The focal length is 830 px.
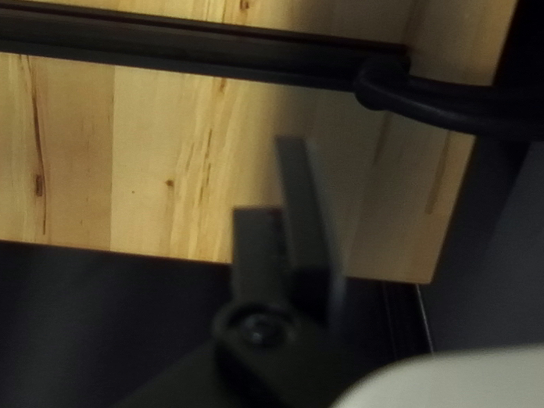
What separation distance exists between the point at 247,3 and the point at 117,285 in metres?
0.333

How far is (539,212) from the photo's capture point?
0.553 meters

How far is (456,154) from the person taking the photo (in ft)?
1.480

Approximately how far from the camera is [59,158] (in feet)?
1.476

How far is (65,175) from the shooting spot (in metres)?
0.456

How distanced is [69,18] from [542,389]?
35.6 centimetres

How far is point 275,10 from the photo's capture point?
40.1 cm

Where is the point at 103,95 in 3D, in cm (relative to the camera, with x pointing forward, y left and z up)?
(42.7, 8.8, 5.7)

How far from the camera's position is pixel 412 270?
498mm

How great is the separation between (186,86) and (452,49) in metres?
0.134

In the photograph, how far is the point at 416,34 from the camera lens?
1.340 ft

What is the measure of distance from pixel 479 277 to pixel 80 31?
0.370 meters

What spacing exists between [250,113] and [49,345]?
294mm

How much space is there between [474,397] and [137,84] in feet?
1.203

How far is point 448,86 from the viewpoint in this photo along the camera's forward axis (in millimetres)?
394

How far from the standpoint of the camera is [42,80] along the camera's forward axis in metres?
0.421

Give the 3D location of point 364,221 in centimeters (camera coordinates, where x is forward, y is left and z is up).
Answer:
(47.6, -5.2, -1.0)

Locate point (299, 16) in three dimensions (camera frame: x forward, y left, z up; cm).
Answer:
(40.3, -1.3, 9.2)
